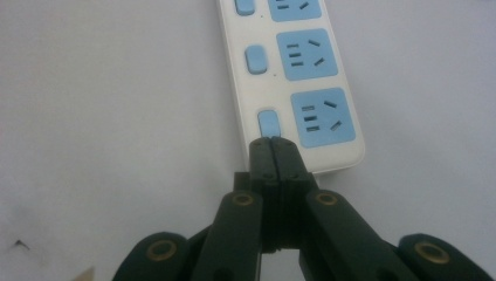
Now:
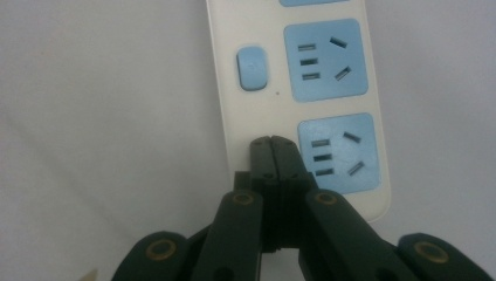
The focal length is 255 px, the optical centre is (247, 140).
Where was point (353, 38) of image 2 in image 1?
[324, 40]
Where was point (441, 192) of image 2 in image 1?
[409, 159]
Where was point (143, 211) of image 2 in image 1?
[171, 177]
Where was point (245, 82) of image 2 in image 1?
[251, 68]
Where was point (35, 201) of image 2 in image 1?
[84, 171]
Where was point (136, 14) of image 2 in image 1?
[169, 35]
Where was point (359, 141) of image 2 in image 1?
[336, 106]
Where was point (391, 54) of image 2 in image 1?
[355, 59]
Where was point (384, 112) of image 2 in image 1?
[355, 99]
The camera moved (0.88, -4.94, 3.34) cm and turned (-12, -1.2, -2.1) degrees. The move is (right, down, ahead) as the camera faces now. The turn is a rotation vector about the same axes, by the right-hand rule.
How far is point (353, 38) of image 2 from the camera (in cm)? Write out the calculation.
In image 1: (324, 40)
Lens distortion: small
Corrected for the turn = (324, 40) rotated by (12, 1.2, 2.1) degrees = (344, -26)
Shift in y = -26 − 38 = -64 px
Pixels from centre = -26 − 140 = -166 px
Depth = (focal length × move down − pixels from centre × move ahead) ÷ shift = (255 × (-4.94) − (-166) × 3.34) ÷ (-64) = (-1259.7 − (-554.44)) ÷ (-64) = -705.26 ÷ (-64) = 11.0 cm
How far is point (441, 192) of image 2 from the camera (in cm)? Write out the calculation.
In image 1: (409, 159)
Lens distortion: small
Corrected for the turn = (409, 159) rotated by (12, 1.2, 2.1) degrees = (417, 111)
Shift in y = 111 − 192 = -81 px
Pixels from centre = 111 − 140 = -29 px
Depth = (focal length × move down − pixels from centre × move ahead) ÷ shift = (255 × (-4.94) − (-29) × 3.34) ÷ (-81) = (-1259.7 − (-96.86)) ÷ (-81) = -1162.84 ÷ (-81) = 14.4 cm
